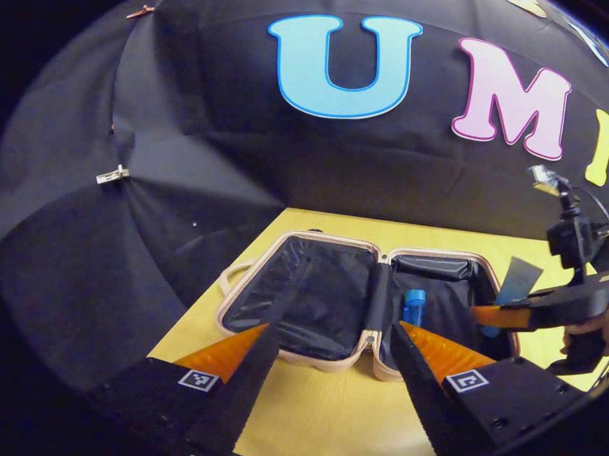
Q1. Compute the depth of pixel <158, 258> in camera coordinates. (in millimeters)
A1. 620 mm

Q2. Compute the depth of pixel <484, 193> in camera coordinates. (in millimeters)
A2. 489 mm

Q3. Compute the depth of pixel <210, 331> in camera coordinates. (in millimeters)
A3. 370 mm

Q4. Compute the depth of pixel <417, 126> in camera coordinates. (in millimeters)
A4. 432 mm

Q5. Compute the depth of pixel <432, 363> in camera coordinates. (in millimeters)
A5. 83 mm

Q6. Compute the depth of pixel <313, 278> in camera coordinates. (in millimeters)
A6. 448 mm

